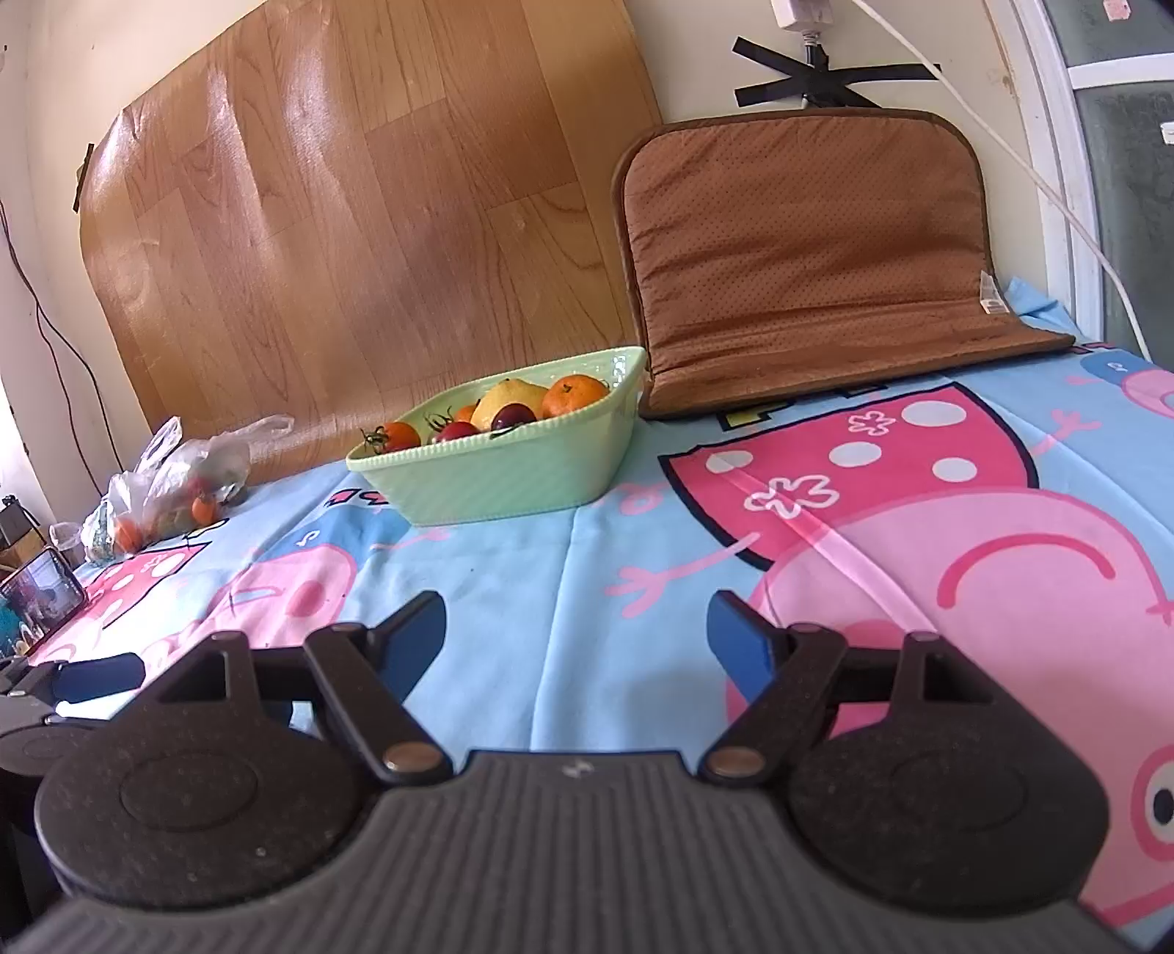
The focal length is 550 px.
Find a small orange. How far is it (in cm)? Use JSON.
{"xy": [572, 392], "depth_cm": 27.7}
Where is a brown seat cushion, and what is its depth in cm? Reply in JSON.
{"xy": [808, 249], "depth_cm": 42.8}
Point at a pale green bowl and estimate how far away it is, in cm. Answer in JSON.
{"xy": [560, 461], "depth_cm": 27.0}
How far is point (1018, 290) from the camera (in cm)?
40.7
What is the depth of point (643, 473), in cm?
30.3
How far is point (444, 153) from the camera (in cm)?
42.5
